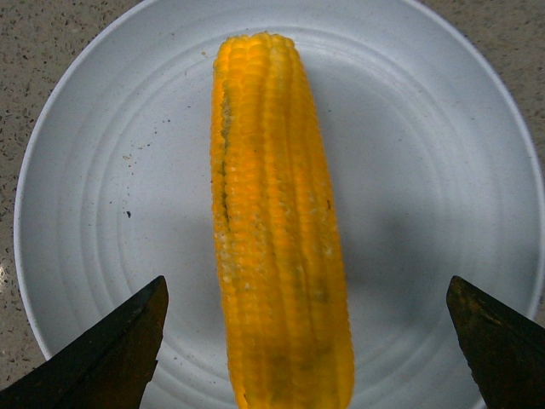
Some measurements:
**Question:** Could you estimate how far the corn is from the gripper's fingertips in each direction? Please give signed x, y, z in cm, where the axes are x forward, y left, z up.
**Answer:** (1.4, 0.5, 0.1)

